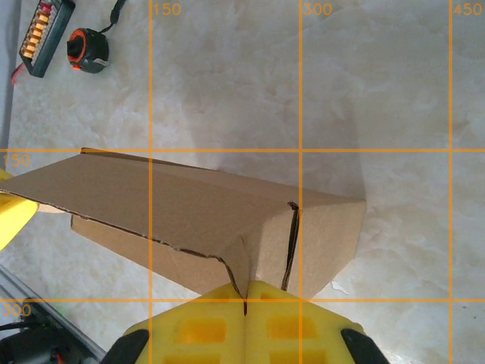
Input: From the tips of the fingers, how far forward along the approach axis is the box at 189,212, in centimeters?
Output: It's 2.2 centimetres.
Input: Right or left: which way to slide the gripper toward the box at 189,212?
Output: Left, judging by the image.
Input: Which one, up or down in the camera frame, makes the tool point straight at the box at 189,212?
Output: Up in the wrist-cam view.
